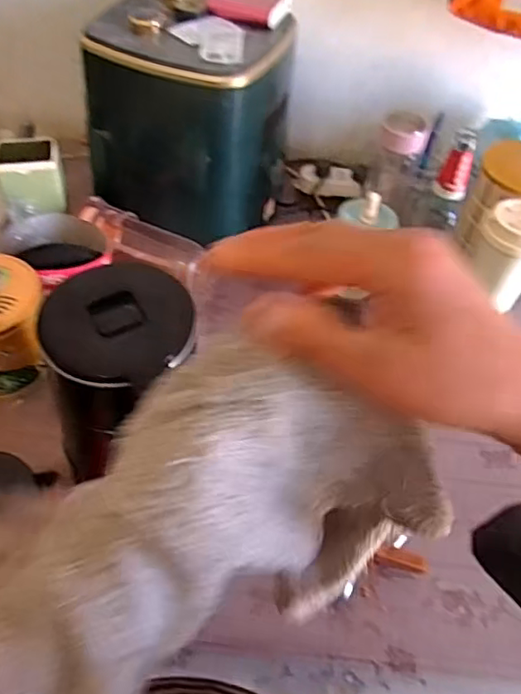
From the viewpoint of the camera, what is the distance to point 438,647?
0.611 metres

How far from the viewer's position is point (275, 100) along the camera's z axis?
839mm

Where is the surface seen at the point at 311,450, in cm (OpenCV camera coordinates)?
(2.4, 5.0, 28.8)

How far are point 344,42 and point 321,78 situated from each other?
63 mm

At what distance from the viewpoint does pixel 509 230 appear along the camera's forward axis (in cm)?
74.0

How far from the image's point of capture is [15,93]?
106.9 centimetres

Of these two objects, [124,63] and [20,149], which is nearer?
[124,63]

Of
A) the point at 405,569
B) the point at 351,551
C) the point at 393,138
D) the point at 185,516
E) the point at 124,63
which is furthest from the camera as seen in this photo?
the point at 393,138

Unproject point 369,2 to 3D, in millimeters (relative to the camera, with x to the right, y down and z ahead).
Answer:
(170, -536, 942)

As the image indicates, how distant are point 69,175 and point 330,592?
799 mm

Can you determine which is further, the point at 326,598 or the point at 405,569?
the point at 405,569

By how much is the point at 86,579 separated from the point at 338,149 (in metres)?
0.965

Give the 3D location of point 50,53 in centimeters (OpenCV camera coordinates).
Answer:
(-35.2, -49.0, 100.0)

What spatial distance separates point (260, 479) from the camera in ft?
0.893

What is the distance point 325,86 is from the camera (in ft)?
3.340

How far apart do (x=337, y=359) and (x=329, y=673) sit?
0.464 metres

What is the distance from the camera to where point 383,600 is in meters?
0.621

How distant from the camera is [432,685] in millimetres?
600

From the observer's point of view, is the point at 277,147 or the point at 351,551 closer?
the point at 351,551

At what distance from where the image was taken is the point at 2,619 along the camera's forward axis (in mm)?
269

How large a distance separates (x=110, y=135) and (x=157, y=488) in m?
0.749

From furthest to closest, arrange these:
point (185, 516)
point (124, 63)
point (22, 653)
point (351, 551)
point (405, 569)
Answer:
point (124, 63)
point (405, 569)
point (351, 551)
point (22, 653)
point (185, 516)

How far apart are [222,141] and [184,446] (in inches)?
25.16
